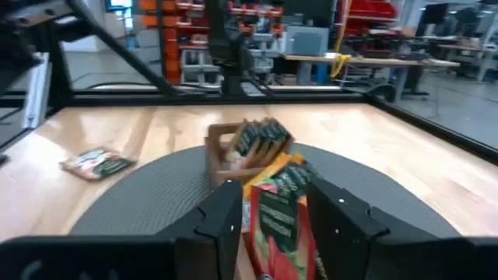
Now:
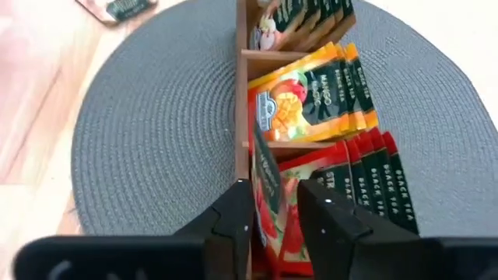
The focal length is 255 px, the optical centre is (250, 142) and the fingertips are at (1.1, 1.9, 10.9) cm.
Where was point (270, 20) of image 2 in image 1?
[234, 152]
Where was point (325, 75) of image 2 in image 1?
[286, 173]
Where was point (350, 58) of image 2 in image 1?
[299, 161]
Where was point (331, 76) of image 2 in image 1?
[291, 172]
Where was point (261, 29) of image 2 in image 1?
[228, 161]
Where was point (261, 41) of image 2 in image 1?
[230, 167]
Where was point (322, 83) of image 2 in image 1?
[286, 178]
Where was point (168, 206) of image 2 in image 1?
out of view
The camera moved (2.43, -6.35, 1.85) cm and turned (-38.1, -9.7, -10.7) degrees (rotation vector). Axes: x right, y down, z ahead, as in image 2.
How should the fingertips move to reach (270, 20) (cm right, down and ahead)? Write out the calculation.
Match in image 1: (234, 152)
Lens distortion: small
Without the rotation = (234, 152) rotated by (38.1, 9.7, 10.7) degrees = (297, -41)
Disparity in y = -41 - 20 = -61 px
Pixels from centre = -41 - 142 = -183 px
Depth = (focal length * move down - pixels from centre * move ahead) / disparity = (255 * (-6.35) - (-183) * 1.85) / (-61) = (-1619.25 - (-338.55)) / (-61) = -1280.7 / (-61) = 21.0 cm
Right of the camera ~ 1.7 cm
Down from the camera ~ -10.2 cm
From the fingertips = (right, down, depth) - fingertips = (1.7, -10.2, 21.0) - (1.1, 1.9, 10.9) = (0.6, -12.1, 10.1) cm
Is that point where the fingertips would close? no
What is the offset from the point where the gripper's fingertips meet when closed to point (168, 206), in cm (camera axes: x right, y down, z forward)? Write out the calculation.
Match in image 1: out of view, so can't triangulate
Estimated depth ~ 17.5 cm
Right of the camera = (x - centre x) * depth / focal length = (168 - 250) * 17.5 / 255 = -5.6 cm
Down from the camera = (y - centre y) * depth / focal length = (206 - 142) * 17.5 / 255 = 4.4 cm
From the fingertips = (right, down, depth) - fingertips = (-5.6, 4.4, 17.5) - (1.1, 1.9, 10.9) = (-6.7, 2.5, 6.6) cm
Is that point where the fingertips would close? no
